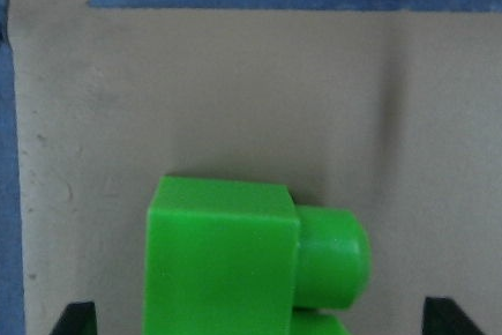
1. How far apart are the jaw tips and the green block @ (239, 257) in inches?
~1.5 inches
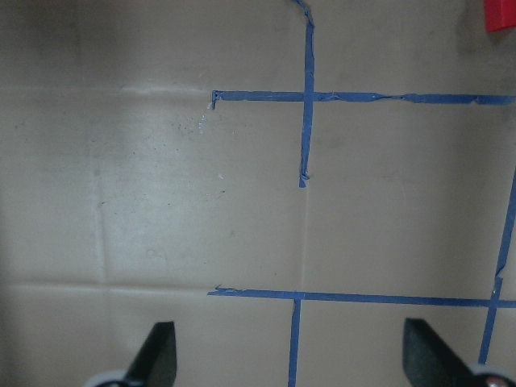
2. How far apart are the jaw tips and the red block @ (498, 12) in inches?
~14.7 inches
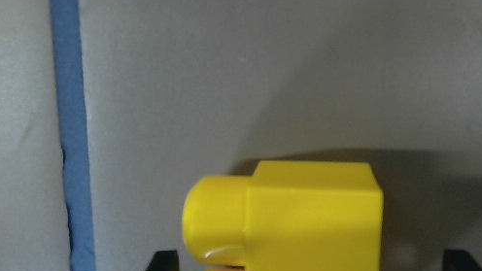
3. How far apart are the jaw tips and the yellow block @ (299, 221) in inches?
~1.7 inches
